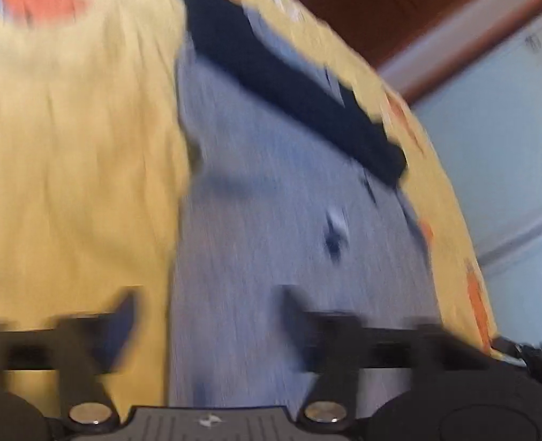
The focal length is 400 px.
> What's the depth to the grey knit garment at (283,217) (inches)? Digits only.
12.4
> Of point (240,140) and point (405,28), which is a longer way from the camera?
point (405,28)
> What distance is there between point (106,61) and the grey knit garment at (283,217) (inches)? Digits only.
7.0
> For this image, determine the depth of point (204,195). Answer in inches. Digits only.
10.1
> Checking: how far is point (111,168) from my camera right now (inches)? Digits only.
8.2
